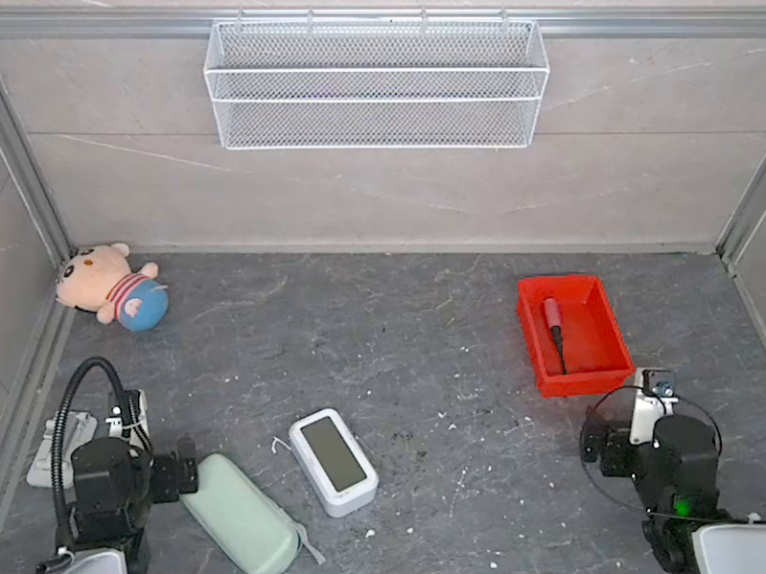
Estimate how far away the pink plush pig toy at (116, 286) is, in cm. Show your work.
Opposite edges: (64, 259), (169, 312)
Actual span ~ 18.4 cm
Span in the image = sqrt((169 - 64)**2 + (312 - 259)**2) = 118 px
Focal length ~ 700 px
Distance = focal length * actual span / span in the image = 700 * 18.4 / 118 = 109.2 cm
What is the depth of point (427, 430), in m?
1.009
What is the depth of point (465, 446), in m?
0.991
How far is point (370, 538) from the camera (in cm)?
90.7
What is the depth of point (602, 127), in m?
1.085
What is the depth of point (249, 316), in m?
1.144
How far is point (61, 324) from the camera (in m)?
1.163
